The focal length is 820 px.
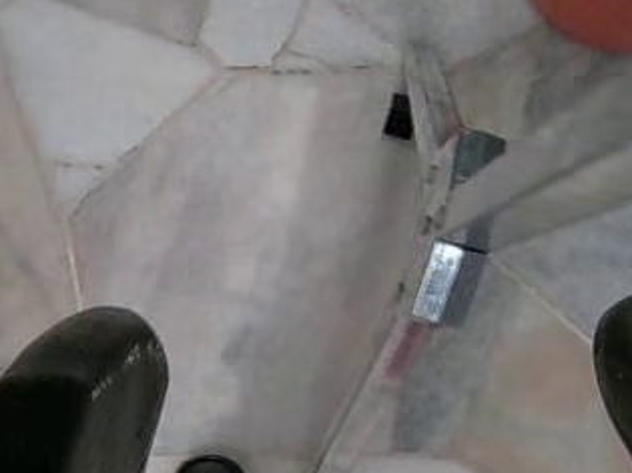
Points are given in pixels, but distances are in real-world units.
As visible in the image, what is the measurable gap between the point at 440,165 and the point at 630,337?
0.341 m

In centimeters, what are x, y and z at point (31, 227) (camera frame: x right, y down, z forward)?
(-22.2, -0.7, 62.2)

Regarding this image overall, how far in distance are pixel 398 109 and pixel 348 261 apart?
124 mm

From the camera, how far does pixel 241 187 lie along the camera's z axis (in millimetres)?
637

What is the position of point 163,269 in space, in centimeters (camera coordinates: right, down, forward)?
(-11.9, 2.6, 62.8)

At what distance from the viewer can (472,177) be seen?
0.381 meters

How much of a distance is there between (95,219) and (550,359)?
14.60 inches

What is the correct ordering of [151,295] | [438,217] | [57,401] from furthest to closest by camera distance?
[151,295], [438,217], [57,401]

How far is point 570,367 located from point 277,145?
0.939 ft

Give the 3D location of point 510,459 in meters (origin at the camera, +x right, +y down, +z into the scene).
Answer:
(0.151, 0.175, 0.636)

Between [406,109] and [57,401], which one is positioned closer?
[57,401]

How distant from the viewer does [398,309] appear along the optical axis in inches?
14.13

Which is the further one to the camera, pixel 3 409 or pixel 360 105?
pixel 360 105

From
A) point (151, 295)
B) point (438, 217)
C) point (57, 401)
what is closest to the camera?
point (57, 401)

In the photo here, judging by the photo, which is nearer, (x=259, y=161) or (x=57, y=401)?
(x=57, y=401)

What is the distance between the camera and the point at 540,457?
2.093 feet

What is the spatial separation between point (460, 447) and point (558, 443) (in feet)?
0.252

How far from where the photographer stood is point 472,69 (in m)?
0.656

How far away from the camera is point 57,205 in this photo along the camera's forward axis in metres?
0.625

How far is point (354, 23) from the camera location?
65.1 cm

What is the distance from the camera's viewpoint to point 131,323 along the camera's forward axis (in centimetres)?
9.5

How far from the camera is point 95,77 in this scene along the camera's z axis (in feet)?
2.084

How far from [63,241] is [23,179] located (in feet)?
0.190
